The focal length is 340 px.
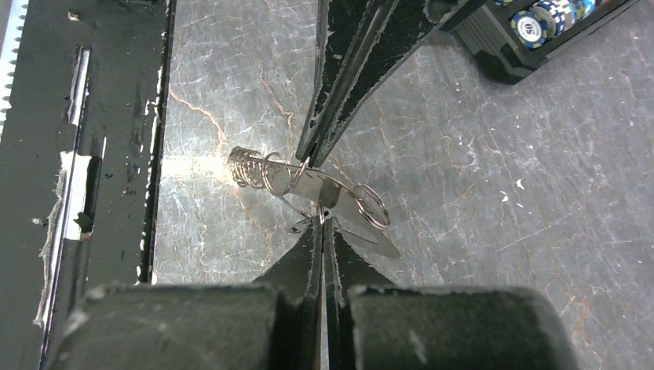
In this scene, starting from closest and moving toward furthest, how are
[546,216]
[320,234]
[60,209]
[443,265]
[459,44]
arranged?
[320,234] < [60,209] < [443,265] < [546,216] < [459,44]

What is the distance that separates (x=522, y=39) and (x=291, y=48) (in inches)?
8.84

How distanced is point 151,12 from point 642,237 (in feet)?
1.818

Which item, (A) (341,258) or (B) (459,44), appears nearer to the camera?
(A) (341,258)

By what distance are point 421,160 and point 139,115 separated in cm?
26.4

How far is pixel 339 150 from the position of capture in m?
0.323

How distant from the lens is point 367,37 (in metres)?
0.103

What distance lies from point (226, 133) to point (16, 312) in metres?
0.205

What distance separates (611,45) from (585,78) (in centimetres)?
7.0

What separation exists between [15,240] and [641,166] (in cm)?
61.3

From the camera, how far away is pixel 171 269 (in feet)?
0.903

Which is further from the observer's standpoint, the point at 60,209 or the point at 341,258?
the point at 60,209

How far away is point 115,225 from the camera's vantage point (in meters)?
0.275

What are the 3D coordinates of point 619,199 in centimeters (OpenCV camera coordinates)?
(32.1, 1.6, 36.8)

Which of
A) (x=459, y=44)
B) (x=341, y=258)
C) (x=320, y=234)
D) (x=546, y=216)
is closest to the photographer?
(x=341, y=258)

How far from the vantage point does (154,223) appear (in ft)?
0.921

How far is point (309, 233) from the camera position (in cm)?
12.0

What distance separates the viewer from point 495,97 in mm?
368

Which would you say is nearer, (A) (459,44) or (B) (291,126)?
(B) (291,126)

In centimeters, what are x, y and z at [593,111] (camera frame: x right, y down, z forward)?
(30.8, -8.5, 38.8)

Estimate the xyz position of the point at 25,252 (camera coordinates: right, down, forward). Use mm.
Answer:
(-230, 51, 257)

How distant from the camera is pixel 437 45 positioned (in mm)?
369

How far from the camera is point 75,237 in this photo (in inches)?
10.52
